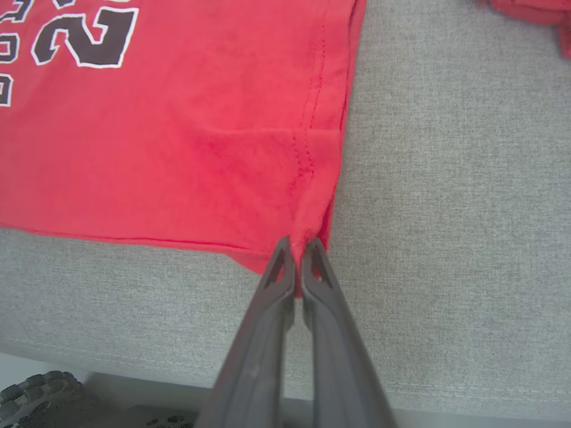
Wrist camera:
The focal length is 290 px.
which nearer the spot at pixel 91,267 or the spot at pixel 540,258: spot at pixel 540,258
the spot at pixel 251,168 distance to camera (cm): 16.2
farther target (the spot at pixel 85,386, the spot at pixel 416,405): spot at pixel 85,386
measured depth of the spot at pixel 406,374 (cm): 13.7
line length the spot at pixel 91,267 to the spot at pixel 540,258 (cm): 25.2
distance camera to the spot at pixel 536,16 (cm): 14.3
